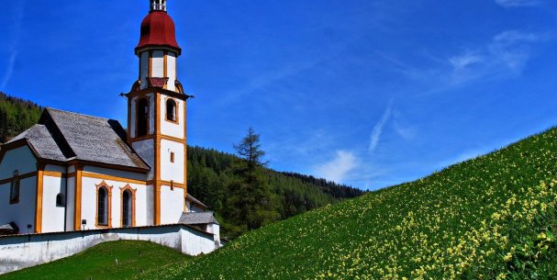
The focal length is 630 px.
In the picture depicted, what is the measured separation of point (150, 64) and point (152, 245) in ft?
69.1

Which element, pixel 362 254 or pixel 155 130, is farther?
pixel 155 130

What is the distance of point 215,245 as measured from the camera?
52.9 metres

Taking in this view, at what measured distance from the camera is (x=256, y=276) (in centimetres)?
2335

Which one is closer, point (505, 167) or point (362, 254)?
point (362, 254)

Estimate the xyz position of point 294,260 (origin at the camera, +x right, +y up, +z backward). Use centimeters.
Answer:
(57, -449, -2387)

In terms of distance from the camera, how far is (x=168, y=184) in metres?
60.0

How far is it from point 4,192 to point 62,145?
6.61m

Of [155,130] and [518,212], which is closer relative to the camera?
[518,212]

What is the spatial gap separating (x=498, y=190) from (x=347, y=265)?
6.49m

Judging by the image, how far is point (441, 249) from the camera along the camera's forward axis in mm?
18242

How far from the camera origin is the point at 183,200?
60697 mm

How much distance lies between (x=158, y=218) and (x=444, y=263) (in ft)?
146

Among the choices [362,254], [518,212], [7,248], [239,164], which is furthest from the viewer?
[239,164]

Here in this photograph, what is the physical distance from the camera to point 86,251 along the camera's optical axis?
4652 centimetres

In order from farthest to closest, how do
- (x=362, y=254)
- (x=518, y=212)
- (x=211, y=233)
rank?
(x=211, y=233) → (x=362, y=254) → (x=518, y=212)

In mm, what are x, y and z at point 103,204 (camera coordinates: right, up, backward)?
(-15550, -5701, -55772)

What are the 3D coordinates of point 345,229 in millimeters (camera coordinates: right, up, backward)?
(2710, -3649, -26003)

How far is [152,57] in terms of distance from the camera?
62.0 metres

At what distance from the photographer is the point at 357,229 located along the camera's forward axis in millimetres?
25346

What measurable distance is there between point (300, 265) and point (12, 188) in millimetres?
39834

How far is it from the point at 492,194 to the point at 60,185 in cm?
4072

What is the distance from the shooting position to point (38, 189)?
51.9m
